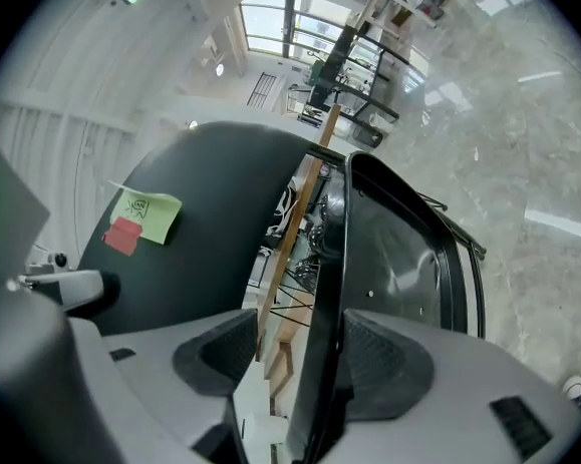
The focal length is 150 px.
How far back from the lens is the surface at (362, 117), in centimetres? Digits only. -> 135.6
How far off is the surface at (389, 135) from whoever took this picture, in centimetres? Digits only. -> 120.0
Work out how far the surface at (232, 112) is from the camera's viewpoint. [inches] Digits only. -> 49.4
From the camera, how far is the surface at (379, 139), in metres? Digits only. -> 1.379
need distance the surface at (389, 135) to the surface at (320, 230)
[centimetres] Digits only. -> 121.3
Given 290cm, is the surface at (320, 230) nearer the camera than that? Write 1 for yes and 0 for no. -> 1
